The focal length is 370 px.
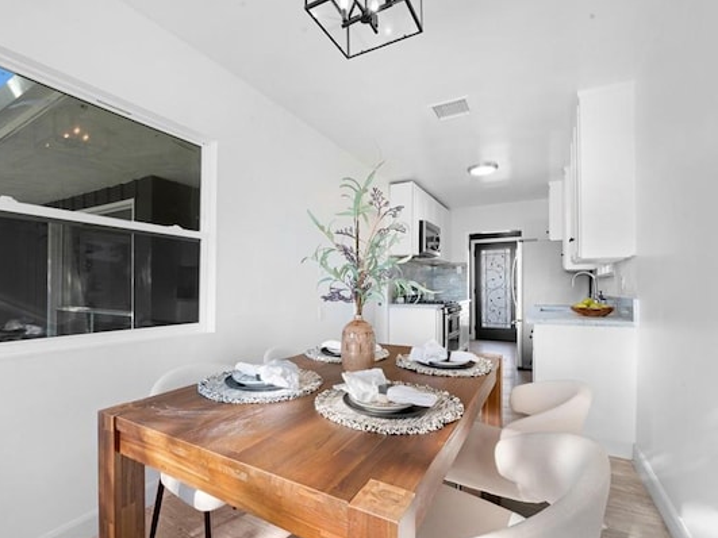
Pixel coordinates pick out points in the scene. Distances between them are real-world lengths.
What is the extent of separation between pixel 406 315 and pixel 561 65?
2.89 m

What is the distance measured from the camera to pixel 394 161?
396 cm

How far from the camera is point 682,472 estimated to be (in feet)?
5.41

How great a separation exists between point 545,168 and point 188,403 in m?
4.25

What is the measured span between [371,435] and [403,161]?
134 inches

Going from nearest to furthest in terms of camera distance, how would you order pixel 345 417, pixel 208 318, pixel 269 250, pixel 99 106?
1. pixel 345 417
2. pixel 99 106
3. pixel 208 318
4. pixel 269 250

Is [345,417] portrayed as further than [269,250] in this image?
No

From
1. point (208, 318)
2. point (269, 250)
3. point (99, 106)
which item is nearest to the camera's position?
point (99, 106)

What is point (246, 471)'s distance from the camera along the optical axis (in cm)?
78

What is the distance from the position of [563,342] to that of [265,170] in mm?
2455

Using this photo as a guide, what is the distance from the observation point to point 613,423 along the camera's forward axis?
2511mm

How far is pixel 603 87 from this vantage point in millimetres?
2539

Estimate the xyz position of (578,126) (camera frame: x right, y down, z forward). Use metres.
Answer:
(1.50, -0.98, 2.66)

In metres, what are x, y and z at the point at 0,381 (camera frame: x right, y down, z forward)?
(-1.35, 0.42, 1.31)

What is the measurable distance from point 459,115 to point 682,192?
158 cm

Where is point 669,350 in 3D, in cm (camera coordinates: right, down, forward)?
(150, 40, 187)

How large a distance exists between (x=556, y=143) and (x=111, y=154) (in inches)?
138

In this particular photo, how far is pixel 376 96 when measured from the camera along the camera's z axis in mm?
2631

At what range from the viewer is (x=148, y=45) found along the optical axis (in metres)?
1.84

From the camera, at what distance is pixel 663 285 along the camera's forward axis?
2.00m

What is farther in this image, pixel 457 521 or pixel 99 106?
pixel 99 106

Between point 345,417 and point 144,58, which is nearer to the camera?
point 345,417

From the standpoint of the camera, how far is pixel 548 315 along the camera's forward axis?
307cm
